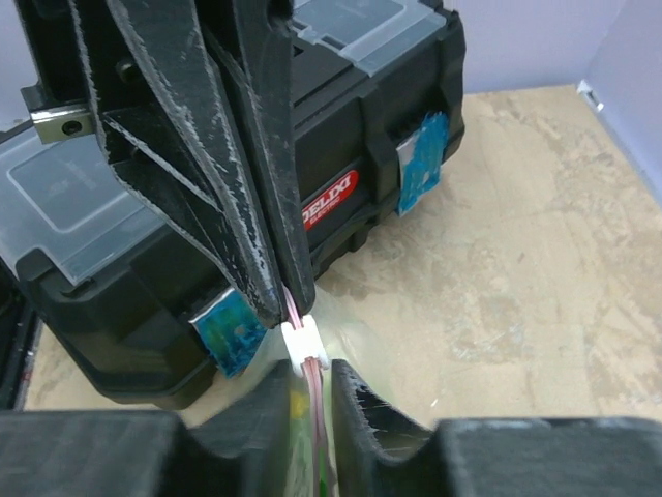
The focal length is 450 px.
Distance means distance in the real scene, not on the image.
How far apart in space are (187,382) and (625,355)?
0.40 meters

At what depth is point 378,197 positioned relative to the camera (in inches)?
15.43

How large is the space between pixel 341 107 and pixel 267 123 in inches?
8.81

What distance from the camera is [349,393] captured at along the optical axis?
102 mm

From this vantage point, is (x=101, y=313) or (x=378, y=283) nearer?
(x=101, y=313)

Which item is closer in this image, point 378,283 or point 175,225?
point 175,225

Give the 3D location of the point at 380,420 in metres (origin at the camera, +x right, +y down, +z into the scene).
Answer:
(0.009, 0.033, 0.086)

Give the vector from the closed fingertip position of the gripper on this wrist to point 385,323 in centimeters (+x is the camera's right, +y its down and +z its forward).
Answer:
(6.1, 3.8, 30.8)

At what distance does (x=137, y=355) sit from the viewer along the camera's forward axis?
276 mm

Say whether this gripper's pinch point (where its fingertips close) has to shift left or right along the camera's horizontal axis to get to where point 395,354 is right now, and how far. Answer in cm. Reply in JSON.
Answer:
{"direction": "right", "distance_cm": 6.9}

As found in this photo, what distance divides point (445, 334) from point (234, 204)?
1.221 feet

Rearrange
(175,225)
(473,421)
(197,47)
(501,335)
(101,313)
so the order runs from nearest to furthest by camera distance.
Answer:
1. (473,421)
2. (197,47)
3. (175,225)
4. (101,313)
5. (501,335)

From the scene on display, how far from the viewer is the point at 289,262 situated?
12.4 cm

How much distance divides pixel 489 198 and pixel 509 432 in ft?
1.80

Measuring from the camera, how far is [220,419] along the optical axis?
8.6 centimetres

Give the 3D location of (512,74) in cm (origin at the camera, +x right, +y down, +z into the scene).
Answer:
(26.5, -25.5, 66.4)

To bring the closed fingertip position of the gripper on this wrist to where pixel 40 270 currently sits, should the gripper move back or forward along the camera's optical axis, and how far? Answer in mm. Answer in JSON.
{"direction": "forward", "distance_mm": 97}

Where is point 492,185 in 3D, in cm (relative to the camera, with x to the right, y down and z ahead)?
(19.8, -7.7, 55.8)

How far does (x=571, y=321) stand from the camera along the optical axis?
0.45 meters

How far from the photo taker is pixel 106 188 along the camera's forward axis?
27.9 cm

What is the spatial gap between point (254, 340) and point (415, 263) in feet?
0.72

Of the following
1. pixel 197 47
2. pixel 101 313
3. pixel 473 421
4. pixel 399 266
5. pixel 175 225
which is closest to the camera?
pixel 473 421

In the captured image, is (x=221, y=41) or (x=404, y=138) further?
(x=404, y=138)

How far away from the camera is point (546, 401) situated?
1.344 feet

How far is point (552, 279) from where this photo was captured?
48.3 cm

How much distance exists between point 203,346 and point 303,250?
0.697 feet

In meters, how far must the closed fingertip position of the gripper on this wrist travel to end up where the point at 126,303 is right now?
0.16
